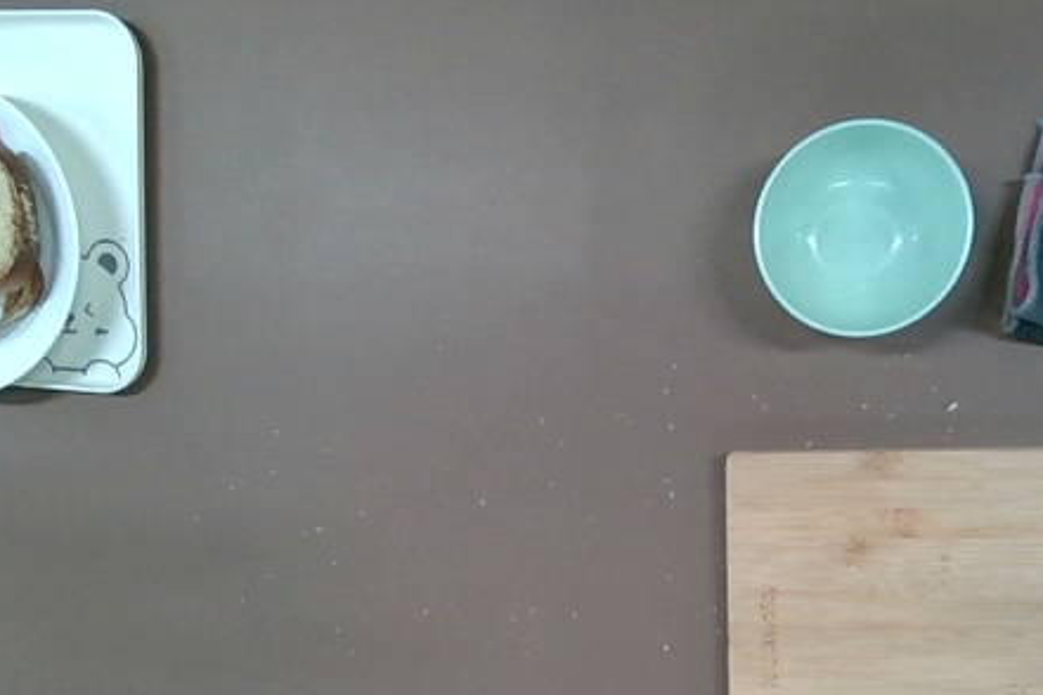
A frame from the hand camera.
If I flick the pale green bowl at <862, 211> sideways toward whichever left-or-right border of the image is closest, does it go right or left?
right

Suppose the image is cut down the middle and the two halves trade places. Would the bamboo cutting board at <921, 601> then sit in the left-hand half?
yes

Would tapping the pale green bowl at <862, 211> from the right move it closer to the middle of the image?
yes

